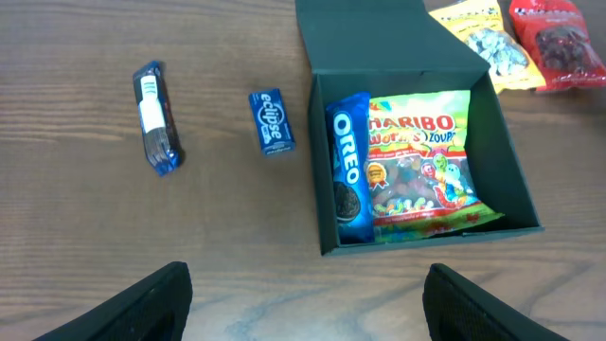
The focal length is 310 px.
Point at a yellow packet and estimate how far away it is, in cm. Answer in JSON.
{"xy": [470, 18], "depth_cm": 43.9}
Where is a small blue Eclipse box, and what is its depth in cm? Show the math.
Location: (276, 138)
Edge pixels: (257, 125), (286, 118)
Size in the image = sqrt((286 - 257)^2 + (125 - 118)^2) = 30 px
Actual size ≈ 3.5 cm
Depth = focal length * actual size / size in the image = 310 * 3.5 / 30 = 36.2 cm
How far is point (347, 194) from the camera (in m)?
0.32
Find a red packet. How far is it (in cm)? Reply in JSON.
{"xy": [550, 26], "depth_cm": 43.9}
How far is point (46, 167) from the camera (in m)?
0.35
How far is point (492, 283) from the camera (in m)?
0.34
